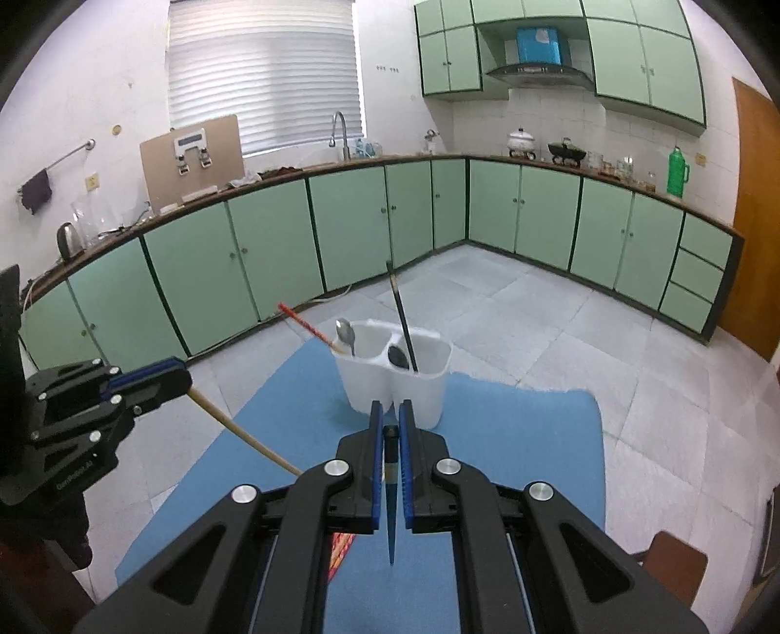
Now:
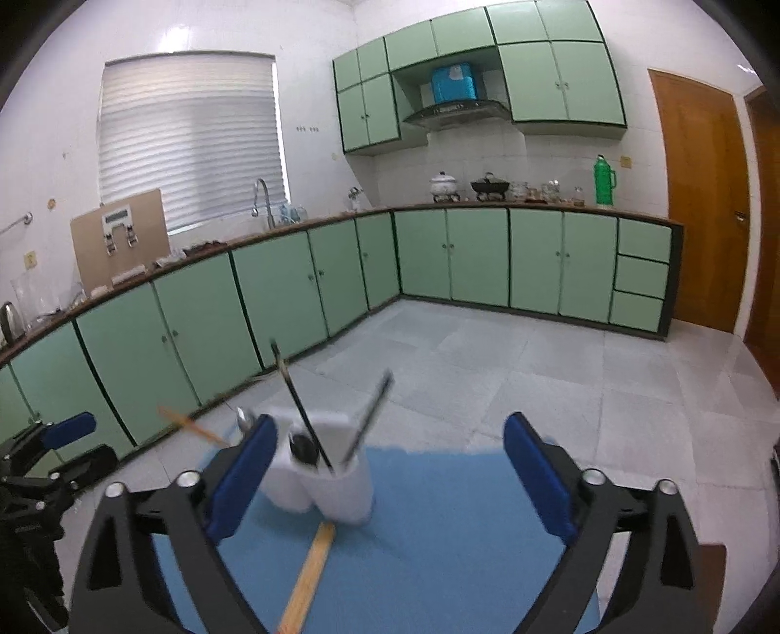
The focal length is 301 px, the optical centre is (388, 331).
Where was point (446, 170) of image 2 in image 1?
[524, 128]
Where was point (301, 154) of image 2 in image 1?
[379, 92]
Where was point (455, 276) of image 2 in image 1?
[520, 231]
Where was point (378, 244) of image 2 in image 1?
[450, 187]
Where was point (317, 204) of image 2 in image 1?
[393, 141]
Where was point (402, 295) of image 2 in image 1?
[467, 240]
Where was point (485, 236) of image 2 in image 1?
[555, 199]
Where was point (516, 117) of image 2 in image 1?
[599, 91]
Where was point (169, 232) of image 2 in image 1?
[244, 155]
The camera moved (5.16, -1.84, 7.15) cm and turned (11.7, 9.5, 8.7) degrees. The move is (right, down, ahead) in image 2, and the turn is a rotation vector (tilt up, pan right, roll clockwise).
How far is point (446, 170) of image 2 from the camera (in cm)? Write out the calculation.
Match in image 1: (524, 128)
Lens distortion: too large to triangulate
Depth ≈ 240.6 cm
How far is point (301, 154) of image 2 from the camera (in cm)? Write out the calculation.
Match in image 1: (379, 92)
Lens distortion: too large to triangulate
Depth ≈ 210.5 cm
